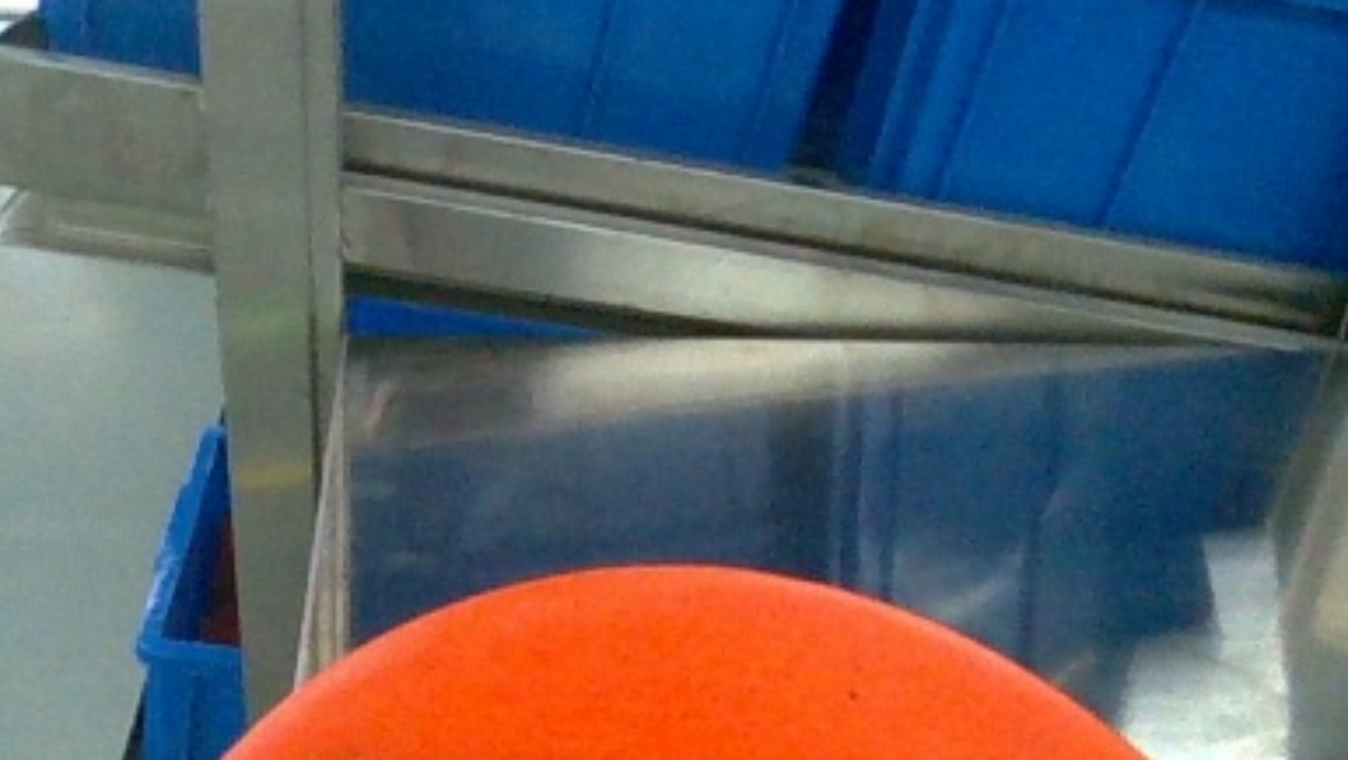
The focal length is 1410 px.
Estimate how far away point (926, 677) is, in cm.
7.4
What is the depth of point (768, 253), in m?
0.749
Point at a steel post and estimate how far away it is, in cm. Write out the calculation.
Location: (267, 176)
Edge pixels: (209, 201), (338, 195)
Apparent span = √((338 − 209)² + (201 − 195)²) = 129 px
Actual span ≈ 6.3 cm
Depth = focal length × actual span ÷ apparent span = 1410 × 6.3 ÷ 129 = 68.9 cm
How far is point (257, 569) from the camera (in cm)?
80.7
